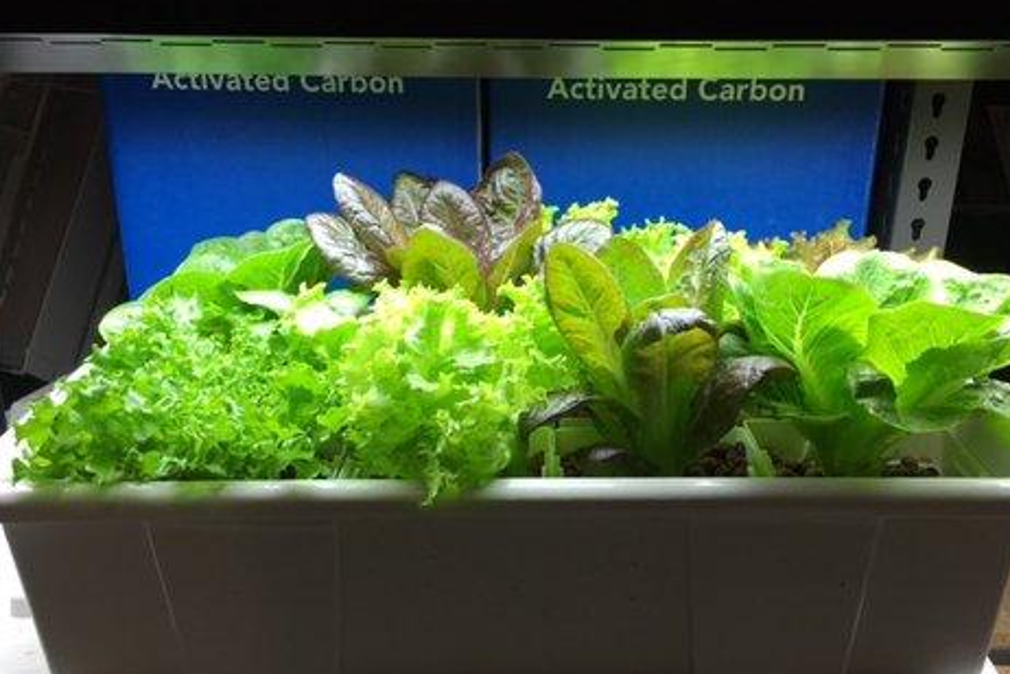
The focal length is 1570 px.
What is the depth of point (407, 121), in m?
1.273
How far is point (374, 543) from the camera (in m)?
0.897
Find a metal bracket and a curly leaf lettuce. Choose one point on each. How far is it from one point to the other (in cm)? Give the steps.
Metal bracket: at (930, 167), depth ≈ 116.5 cm
Curly leaf lettuce: at (433, 390), depth ≈ 87.2 cm
Offset in the image plane ≈ 38.7 cm
Depth offset = 116.5 − 87.2 = 29.3 cm
Distance = √(offset in the image plane² + depth offset²) = √(38.7² + 29.3²) = 48.5 cm
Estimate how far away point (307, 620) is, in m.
0.921
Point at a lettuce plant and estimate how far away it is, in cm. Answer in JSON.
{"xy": [886, 344], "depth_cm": 88.7}
